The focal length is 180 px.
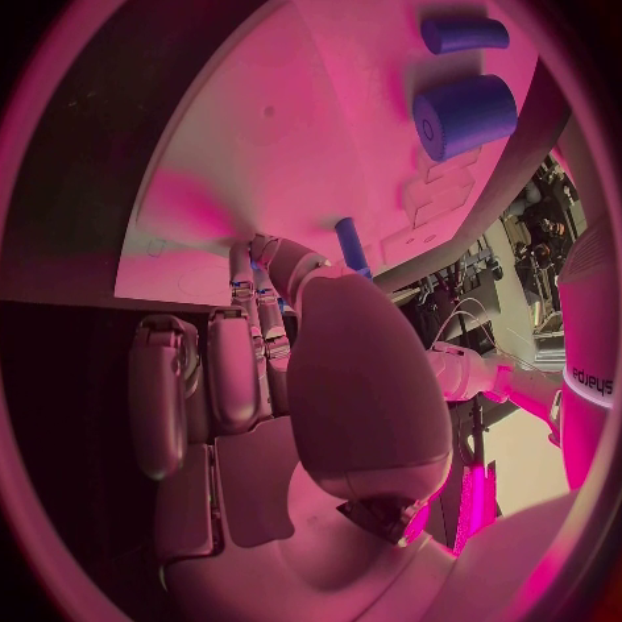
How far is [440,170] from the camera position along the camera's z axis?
9.9 centimetres

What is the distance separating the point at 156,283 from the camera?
0.132m

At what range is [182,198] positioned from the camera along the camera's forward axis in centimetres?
7.7

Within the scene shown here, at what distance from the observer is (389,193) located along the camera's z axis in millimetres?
133

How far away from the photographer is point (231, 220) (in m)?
0.109

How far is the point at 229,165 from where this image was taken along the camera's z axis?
7.5 cm

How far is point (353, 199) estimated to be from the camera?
131 mm

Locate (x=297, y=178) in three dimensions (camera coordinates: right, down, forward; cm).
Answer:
(-0.8, -6.6, 9.8)

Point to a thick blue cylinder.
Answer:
[463, 116]

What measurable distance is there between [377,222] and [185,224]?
6.87 inches

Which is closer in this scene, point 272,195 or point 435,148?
point 435,148

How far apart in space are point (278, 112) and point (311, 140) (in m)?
0.023

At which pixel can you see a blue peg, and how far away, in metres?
(351,244), 0.130 metres

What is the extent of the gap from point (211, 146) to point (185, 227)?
53 millimetres

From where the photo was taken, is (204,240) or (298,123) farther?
(204,240)

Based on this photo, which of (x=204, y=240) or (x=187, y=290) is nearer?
(x=204, y=240)

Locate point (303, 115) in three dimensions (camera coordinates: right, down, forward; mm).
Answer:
(-3, -75, 65)

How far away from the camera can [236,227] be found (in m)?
0.116
